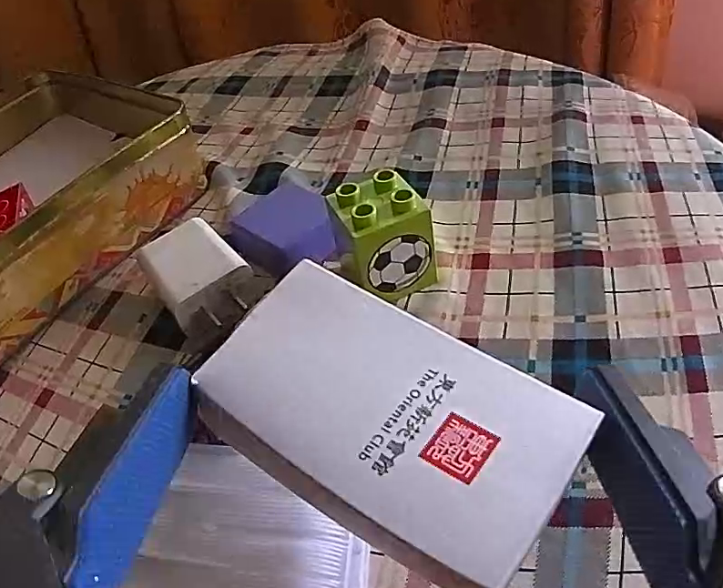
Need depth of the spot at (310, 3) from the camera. It's about 60.6 centimeters away.
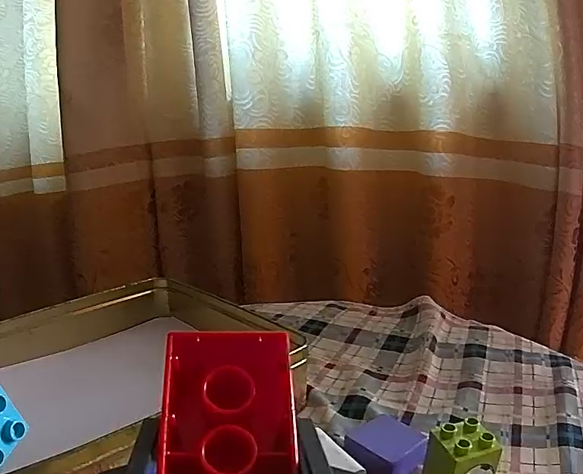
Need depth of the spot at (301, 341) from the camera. It's about 32.4 centimeters away.
